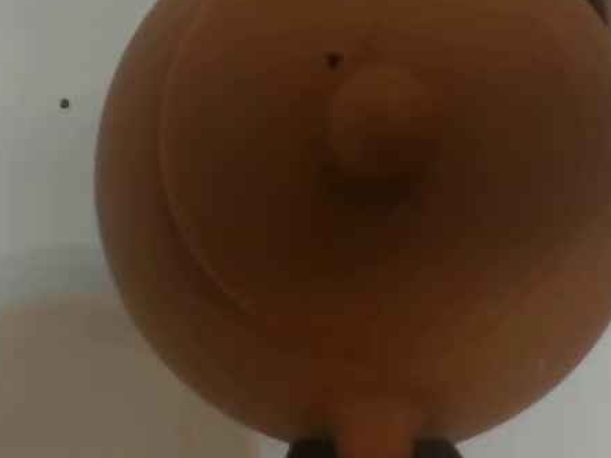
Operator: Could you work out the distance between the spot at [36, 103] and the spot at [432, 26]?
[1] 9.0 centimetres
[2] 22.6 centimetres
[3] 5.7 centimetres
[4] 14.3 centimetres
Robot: [4]
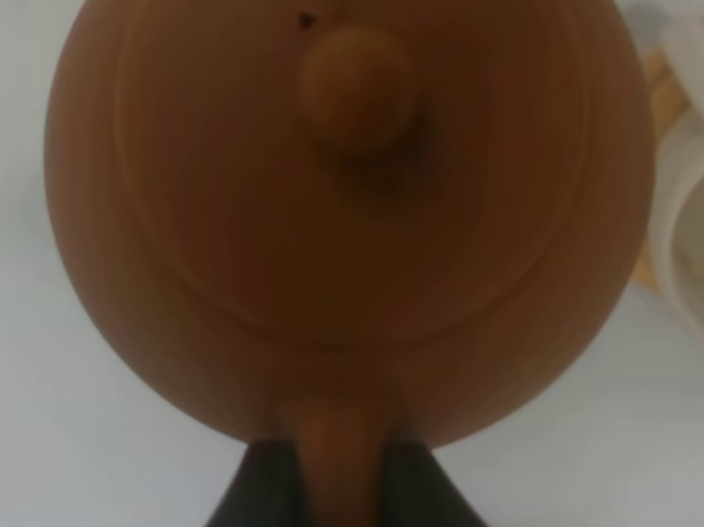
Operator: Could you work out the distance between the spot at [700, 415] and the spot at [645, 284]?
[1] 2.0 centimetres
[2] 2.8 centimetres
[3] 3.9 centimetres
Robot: [3]
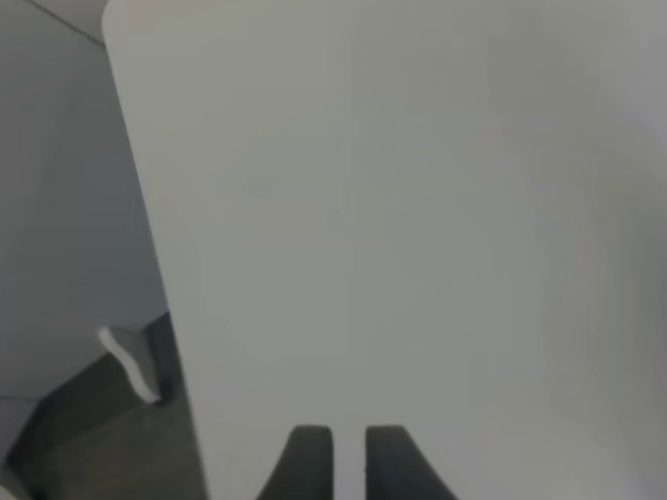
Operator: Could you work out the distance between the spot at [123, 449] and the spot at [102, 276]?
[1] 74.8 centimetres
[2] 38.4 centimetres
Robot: [2]
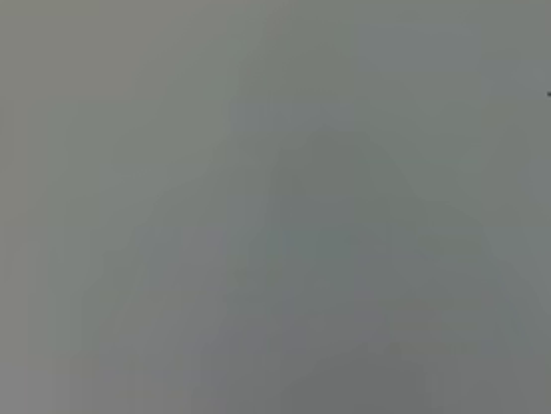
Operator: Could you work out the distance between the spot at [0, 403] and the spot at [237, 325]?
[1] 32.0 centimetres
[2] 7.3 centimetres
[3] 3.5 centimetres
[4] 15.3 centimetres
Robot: [2]
